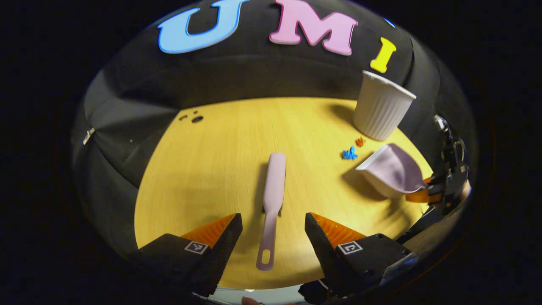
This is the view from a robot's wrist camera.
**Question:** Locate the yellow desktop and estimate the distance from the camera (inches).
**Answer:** (211, 161), 12.5 inches

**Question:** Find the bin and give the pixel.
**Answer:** (381, 112)

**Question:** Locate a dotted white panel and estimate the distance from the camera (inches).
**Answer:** no dotted white panel in this image

